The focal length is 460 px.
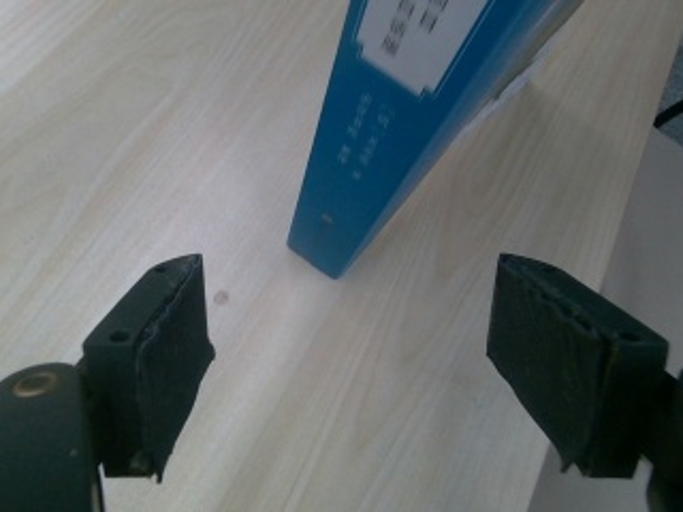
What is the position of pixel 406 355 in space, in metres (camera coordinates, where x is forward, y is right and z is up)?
(0.204, 0.028, -0.043)

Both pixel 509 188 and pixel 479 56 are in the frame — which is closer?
pixel 479 56

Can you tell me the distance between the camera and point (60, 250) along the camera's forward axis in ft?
0.613

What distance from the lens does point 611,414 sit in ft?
0.222

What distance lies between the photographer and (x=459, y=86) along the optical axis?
9.6 centimetres

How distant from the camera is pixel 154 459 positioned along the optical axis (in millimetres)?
71

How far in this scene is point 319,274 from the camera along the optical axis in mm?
208

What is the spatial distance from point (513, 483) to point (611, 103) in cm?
22.3

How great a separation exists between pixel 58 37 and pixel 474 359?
0.840ft

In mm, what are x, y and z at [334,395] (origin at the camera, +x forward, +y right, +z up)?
(191, -4, -58)

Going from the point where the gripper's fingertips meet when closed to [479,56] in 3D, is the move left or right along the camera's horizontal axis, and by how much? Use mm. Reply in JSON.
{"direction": "right", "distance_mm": 26}

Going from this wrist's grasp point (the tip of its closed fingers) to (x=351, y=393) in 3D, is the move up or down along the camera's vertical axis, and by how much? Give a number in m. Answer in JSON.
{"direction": "down", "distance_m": 0.049}

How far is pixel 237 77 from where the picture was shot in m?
0.237

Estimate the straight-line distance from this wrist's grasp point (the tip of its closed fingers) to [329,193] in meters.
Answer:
0.049

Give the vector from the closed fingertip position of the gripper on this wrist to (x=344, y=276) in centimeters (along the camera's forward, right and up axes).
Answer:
(9.7, 0.1, -0.2)

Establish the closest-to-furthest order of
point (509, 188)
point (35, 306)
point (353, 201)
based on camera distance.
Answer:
1. point (353, 201)
2. point (35, 306)
3. point (509, 188)

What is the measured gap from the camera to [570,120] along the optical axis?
275 millimetres

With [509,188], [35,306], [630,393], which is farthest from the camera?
[509,188]

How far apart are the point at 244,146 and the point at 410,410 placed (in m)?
0.143

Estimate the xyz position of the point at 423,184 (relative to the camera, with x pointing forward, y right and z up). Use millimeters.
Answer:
(238, 41, 36)

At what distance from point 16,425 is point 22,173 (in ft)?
0.591

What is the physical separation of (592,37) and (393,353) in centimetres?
24.6

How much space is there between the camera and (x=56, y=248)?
18.7cm

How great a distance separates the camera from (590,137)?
272 mm

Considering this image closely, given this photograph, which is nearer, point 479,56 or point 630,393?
point 630,393

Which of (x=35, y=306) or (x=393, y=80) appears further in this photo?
(x=35, y=306)

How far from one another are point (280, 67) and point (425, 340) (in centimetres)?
15.9
